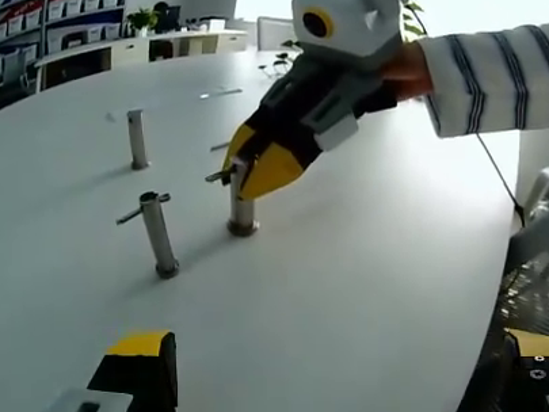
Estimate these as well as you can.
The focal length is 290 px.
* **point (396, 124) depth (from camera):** 52.7cm.
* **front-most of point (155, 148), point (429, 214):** Point (429, 214).
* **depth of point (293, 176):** 19.8cm.
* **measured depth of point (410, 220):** 27.0cm.
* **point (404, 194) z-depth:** 31.0cm.
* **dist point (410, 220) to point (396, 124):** 33.4cm.
